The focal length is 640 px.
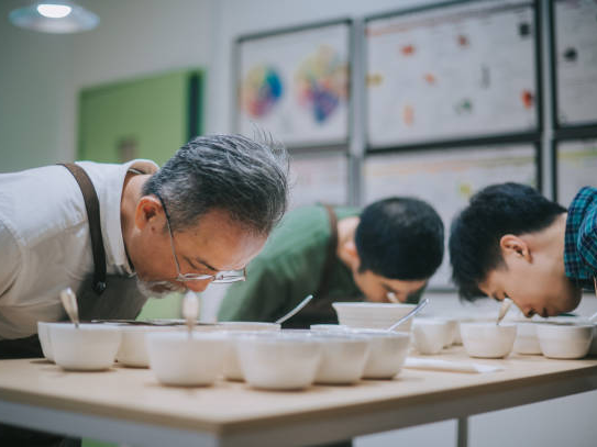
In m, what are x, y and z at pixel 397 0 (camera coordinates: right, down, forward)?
(0.48, -1.08, 3.09)

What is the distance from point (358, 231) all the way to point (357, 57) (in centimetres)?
136

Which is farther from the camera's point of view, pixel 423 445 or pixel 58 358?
pixel 423 445

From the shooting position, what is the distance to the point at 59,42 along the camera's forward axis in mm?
4267

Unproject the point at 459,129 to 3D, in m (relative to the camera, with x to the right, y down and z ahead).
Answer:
(0.72, -0.43, 2.88)

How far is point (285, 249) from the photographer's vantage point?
2195 mm

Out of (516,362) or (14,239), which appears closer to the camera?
(14,239)

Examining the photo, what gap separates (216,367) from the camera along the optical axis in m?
0.84

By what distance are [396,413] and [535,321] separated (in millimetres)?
1014

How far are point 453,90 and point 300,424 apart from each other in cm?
245

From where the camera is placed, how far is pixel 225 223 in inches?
49.2

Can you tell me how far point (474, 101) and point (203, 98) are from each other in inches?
61.6

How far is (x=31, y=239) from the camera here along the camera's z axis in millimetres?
1158

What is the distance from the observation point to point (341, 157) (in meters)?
3.18

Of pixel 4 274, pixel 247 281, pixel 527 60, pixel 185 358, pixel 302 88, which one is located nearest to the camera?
pixel 185 358

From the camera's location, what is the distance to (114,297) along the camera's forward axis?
56.4 inches

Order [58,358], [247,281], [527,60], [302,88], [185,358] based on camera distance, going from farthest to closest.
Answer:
[302,88] → [527,60] → [247,281] → [58,358] → [185,358]

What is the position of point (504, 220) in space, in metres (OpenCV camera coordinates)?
(0.57, -0.01, 1.78)

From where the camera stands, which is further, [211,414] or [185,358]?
[185,358]

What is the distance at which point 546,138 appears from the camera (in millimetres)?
2710

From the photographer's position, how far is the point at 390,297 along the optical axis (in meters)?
1.67

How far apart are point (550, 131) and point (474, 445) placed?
1.38m

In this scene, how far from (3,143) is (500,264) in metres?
3.32
